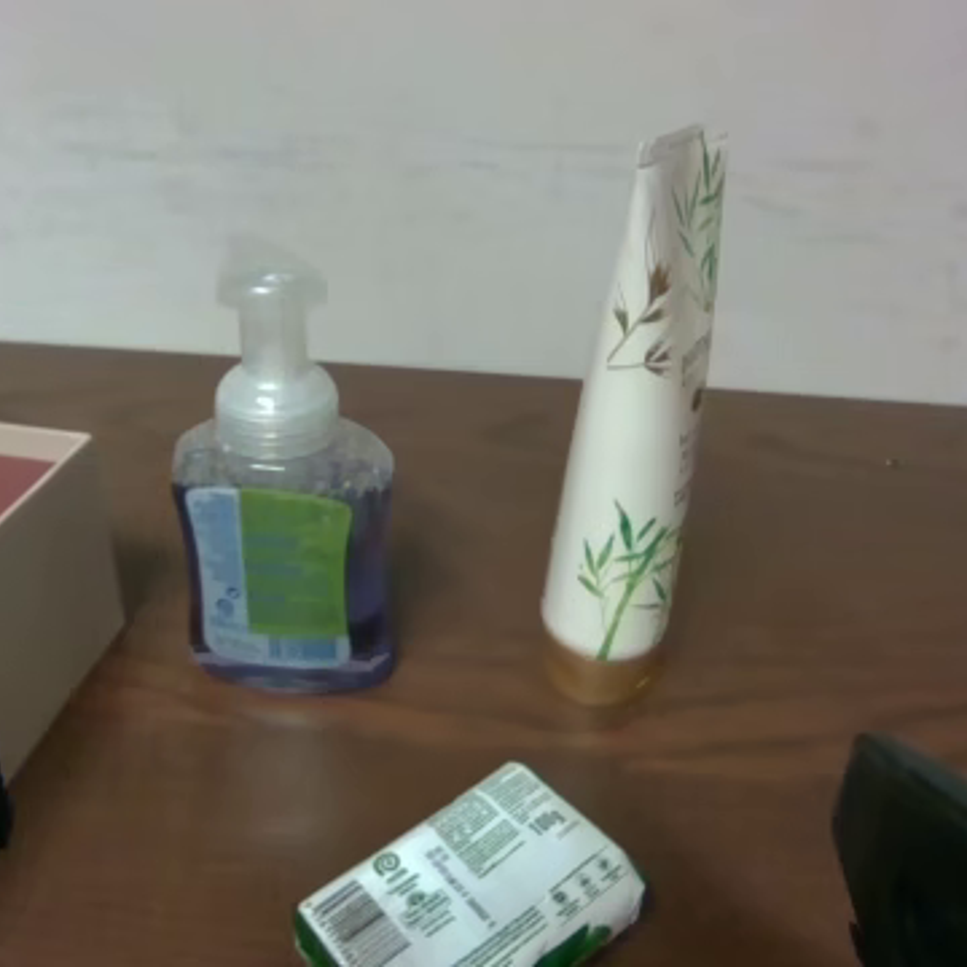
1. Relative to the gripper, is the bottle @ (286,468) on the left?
yep
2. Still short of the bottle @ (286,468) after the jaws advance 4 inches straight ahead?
yep
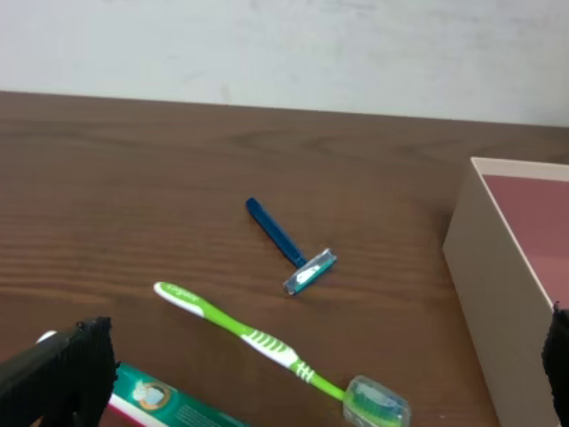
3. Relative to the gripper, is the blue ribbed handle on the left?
yep
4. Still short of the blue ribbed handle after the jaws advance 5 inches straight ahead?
yep
